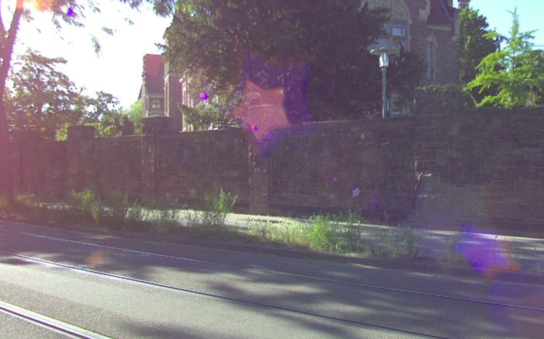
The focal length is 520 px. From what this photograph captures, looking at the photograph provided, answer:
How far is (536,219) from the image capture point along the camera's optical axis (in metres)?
9.04

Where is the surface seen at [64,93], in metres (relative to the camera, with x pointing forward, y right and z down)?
(48.32, -18.70, -6.75)

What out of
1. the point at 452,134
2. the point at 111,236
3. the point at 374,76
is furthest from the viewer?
the point at 374,76

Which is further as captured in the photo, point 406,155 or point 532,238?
point 406,155

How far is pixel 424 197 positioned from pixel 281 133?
4168mm

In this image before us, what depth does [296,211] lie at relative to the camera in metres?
12.6

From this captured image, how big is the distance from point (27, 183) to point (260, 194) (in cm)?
1356

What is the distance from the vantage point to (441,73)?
1447 inches

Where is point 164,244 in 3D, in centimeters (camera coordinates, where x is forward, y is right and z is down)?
(1021, -205, 140)

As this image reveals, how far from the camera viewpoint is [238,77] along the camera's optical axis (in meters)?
18.2

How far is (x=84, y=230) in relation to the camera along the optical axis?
12.2 metres

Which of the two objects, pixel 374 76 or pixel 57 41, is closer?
pixel 374 76

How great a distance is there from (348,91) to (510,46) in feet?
99.5

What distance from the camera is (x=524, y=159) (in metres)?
9.12

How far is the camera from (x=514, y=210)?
931 cm

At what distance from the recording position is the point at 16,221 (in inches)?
572

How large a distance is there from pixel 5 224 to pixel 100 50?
821cm

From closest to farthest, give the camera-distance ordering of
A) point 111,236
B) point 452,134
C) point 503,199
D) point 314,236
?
point 314,236, point 503,199, point 452,134, point 111,236

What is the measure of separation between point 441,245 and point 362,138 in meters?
3.53

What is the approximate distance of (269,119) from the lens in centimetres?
1322

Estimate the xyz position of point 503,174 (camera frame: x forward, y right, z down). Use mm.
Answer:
(9392, 4301, 98)

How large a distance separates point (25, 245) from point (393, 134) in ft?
25.4

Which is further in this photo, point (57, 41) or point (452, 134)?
point (57, 41)
